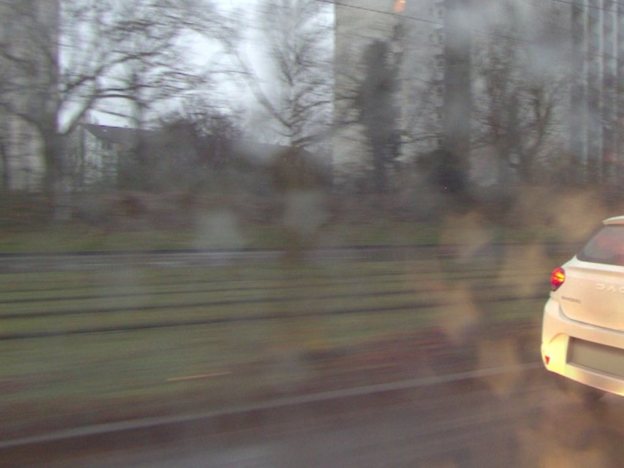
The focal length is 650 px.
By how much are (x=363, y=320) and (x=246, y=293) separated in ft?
9.77

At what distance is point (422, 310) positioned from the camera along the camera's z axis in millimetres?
8642

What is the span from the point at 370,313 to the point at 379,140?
27260mm

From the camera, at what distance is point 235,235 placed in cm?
2549

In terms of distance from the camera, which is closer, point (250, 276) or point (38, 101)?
point (250, 276)

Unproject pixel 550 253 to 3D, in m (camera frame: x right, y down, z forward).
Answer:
(1.42, 0.11, 3.84)

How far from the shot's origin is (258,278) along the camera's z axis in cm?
1254

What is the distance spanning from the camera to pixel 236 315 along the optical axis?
808 cm

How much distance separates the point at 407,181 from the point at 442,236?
7.51 meters

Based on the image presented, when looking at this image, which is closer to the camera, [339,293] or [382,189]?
[339,293]

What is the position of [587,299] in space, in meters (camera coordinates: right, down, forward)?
(1.54, 0.35, 3.59)

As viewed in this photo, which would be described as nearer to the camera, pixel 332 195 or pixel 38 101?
pixel 332 195

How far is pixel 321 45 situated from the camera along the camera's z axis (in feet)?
18.6

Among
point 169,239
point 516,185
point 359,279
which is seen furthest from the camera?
point 516,185

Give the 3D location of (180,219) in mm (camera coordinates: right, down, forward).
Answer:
(-5138, -576, 26083)

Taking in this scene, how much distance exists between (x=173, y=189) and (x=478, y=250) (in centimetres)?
1373

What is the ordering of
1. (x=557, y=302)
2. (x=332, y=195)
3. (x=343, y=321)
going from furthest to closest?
(x=332, y=195) → (x=343, y=321) → (x=557, y=302)

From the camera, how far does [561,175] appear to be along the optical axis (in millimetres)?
40653

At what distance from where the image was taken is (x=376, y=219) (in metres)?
29.8

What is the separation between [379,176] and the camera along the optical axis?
35076mm

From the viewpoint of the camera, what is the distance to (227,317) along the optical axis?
8.03 meters

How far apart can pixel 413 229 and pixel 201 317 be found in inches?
879

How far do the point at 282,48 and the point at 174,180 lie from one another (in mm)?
25306
